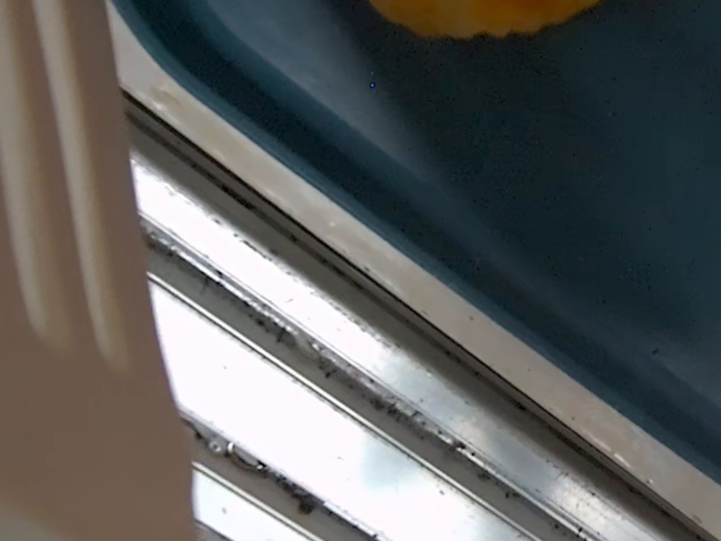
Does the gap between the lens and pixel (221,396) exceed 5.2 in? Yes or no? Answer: yes
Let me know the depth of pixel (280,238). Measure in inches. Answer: 6.5
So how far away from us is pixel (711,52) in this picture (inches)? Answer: 5.3
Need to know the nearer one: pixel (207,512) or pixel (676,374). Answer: pixel (676,374)
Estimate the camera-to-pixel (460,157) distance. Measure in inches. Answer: 5.9
